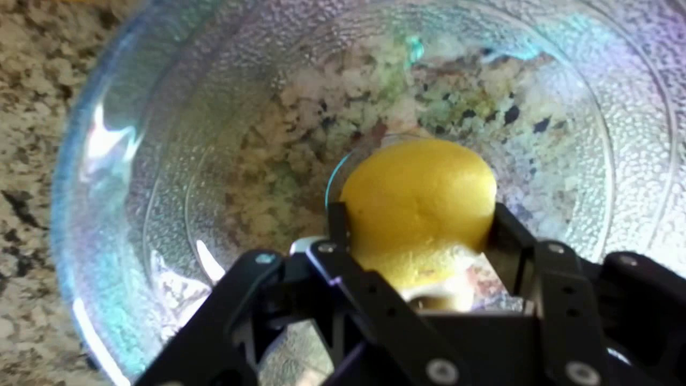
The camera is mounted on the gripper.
Q1. Checking: how far is the lemon at 418,187 from my camera right now, in centimeters? Just the number.
A1. 15.0

Q2. Checking: how far is the spot at 456,191 from my camera right now, in centimeters? Just the number.
A2. 15.2

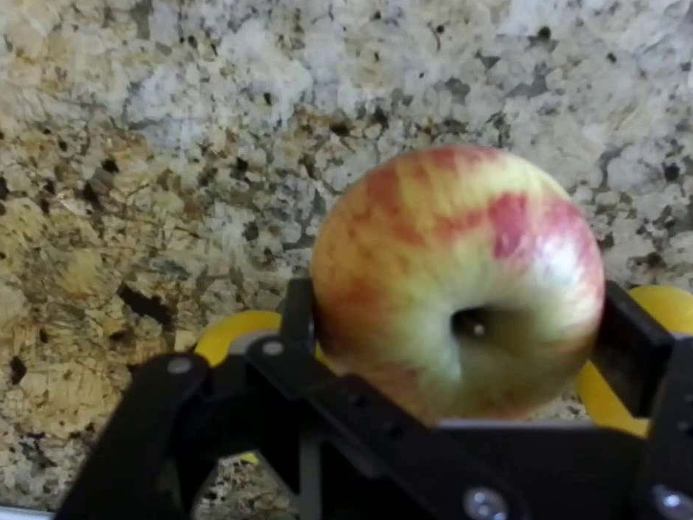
Q3. Checking: how far is the reddish-yellow apple at 459,266 from my camera right now, in centimeters? Just the number.
A3. 13.0

Q4. Checking: how far is the spot at 116,55 from my camera right now, in centimeters? Just the number.
A4. 22.9

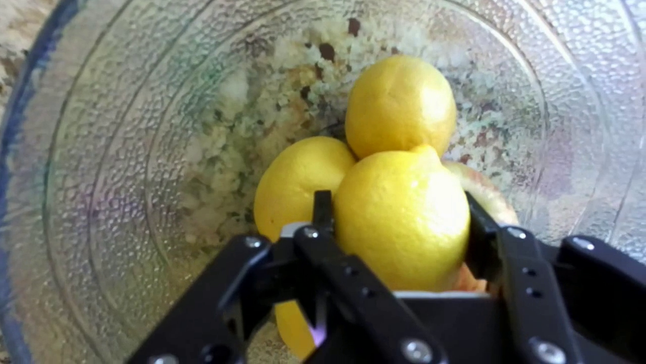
Q5. Checking: how far is the spot at 549,89 from my camera right now, in centimeters? Just the number.
A5. 20.6

Q6. Checking: how far is the yellow fruit at 292,328 from my camera right now, in centimeters? Just the number.
A6. 19.0

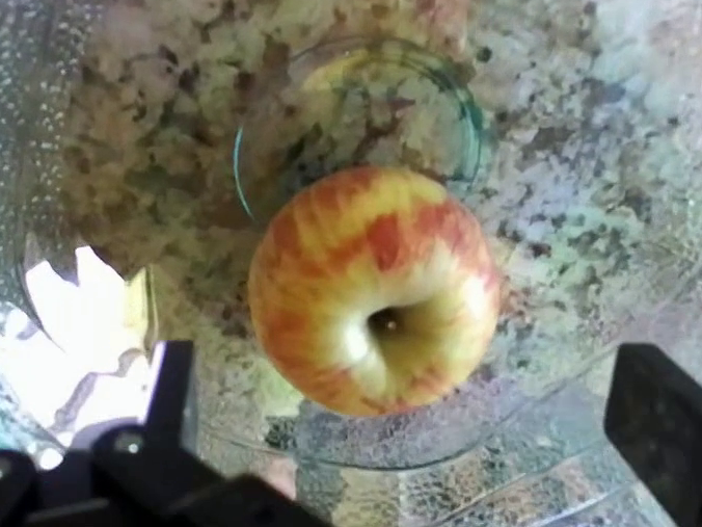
Q7. Checking: how far is the spot at 671,429 from my camera right now, in centimeters? Just the number.
A7. 14.2

Q8. Checking: how far is the spot at 27,510 from my camera right now, in centimeters? Just the number.
A8. 9.8

